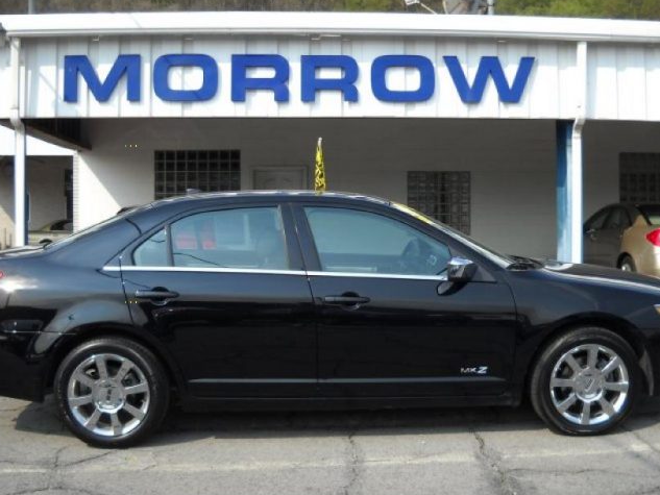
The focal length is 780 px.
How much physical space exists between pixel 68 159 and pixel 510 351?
1031 inches

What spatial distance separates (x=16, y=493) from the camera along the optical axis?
4.13 metres

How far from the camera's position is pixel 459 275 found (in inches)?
187

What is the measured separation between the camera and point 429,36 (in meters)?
11.2

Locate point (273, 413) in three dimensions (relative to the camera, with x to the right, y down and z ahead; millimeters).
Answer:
(-406, 1198, 5628)

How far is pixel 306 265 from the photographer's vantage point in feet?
15.9

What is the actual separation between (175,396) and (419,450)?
1.55 metres

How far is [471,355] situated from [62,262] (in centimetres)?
262

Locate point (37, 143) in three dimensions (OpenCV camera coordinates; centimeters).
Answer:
(-950, -338, 2532)

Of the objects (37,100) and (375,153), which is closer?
(37,100)

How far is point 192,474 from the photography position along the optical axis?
4407 mm

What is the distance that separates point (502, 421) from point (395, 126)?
1070cm

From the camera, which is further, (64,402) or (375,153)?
(375,153)

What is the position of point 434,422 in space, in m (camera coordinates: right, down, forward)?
(0.72, 1.21, 5.36)

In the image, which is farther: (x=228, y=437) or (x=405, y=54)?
(x=405, y=54)

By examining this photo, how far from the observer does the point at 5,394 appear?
4828 mm

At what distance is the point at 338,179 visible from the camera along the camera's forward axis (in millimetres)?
15526

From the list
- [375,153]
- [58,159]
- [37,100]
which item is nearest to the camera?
[37,100]

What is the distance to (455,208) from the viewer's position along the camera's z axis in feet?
51.5

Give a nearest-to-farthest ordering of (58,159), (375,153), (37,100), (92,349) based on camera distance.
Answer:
(92,349) → (37,100) → (375,153) → (58,159)

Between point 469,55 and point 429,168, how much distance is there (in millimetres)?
4514

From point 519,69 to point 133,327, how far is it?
8252 mm

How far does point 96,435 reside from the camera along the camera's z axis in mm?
4774
